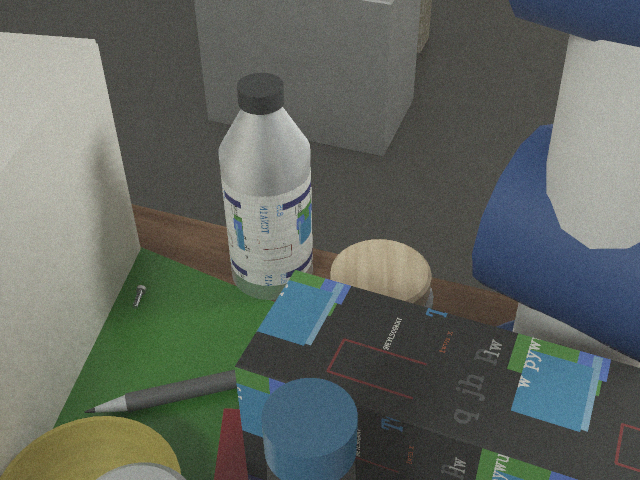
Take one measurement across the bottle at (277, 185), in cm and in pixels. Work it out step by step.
Physical size ~ 6.0 cm
Edge pixels: (222, 187), (310, 185)
Size in the image = sqrt((310 - 222)**2 + (187 - 185)**2) = 88 px
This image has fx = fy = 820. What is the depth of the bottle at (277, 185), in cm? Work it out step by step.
Distance = focal length * physical size / size in the image = 820 * 6.0 / 88 = 55.9 cm
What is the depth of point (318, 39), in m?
2.168
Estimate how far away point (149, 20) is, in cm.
297.5
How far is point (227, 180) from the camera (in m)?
0.555
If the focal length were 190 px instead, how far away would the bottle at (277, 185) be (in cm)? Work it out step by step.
Distance = focal length * physical size / size in the image = 190 * 6.0 / 88 = 13.0 cm
